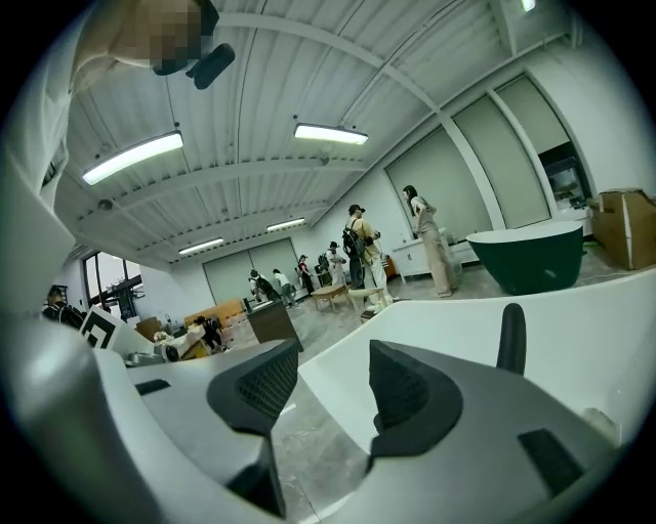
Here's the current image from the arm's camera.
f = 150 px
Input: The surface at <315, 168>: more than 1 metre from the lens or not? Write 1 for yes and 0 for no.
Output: 1
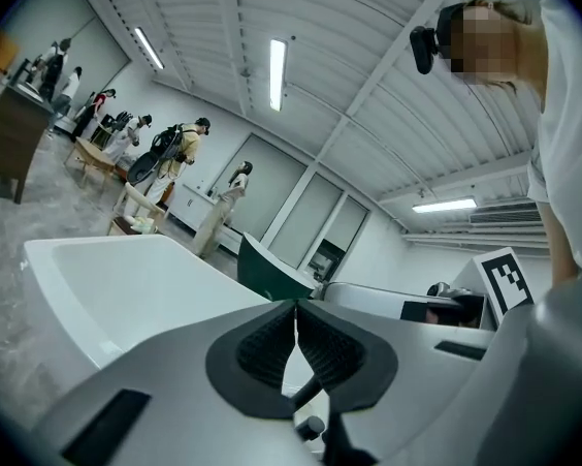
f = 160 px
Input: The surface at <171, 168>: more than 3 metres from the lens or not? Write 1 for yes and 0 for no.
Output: 0
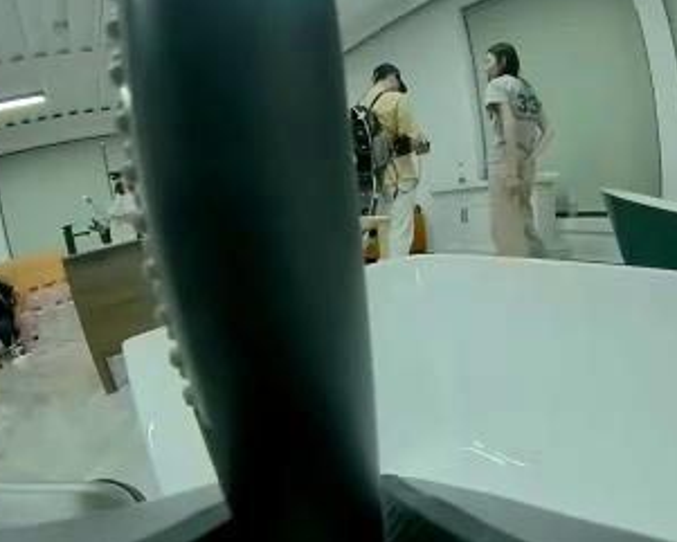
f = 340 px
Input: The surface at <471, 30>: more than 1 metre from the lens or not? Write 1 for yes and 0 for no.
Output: 1
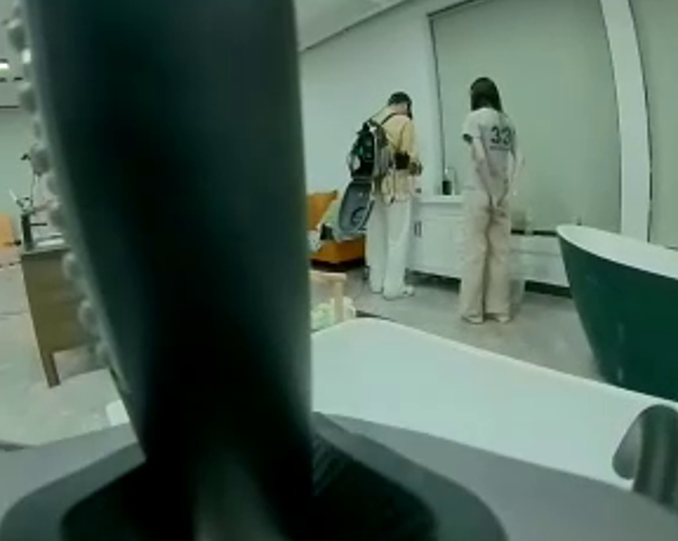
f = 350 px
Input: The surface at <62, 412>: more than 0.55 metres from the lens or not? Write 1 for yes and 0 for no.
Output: 1
